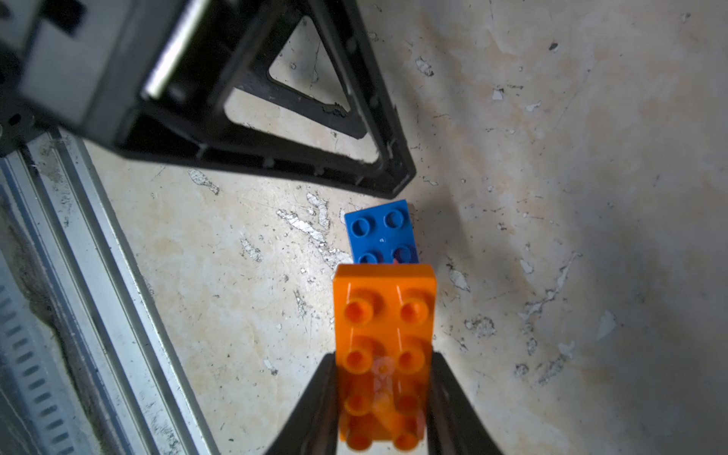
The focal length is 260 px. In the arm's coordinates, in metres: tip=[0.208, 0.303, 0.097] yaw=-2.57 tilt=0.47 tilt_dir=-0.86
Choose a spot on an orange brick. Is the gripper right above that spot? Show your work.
Orange brick: at (386, 311)
Spot straight below the gripper: (375, 367)
Offset right in the picture ≈ 0.004 m
Offset up in the picture ≈ 0.025 m
Picture right, in the arm's axes = (cos(yaw), sin(yaw)) = (cos(-2.57), sin(-2.57)) = (-0.841, -0.541)
Picture up, in the arm's axes = (-sin(yaw), cos(yaw)) = (0.541, -0.841)
Move = offset right × picture right + offset up × picture up = 0.004 × (-0.841, -0.541) + 0.025 × (0.541, -0.841) = (0.010, -0.023) m
Target = tip + move = (0.208, 0.303) + (0.010, -0.023) = (0.218, 0.280) m
Distance to move = √(0.010² + (-0.023)²) = 0.025 m
Lined up (within 0.02 m)? 0.025 ≥ 0.02, so no
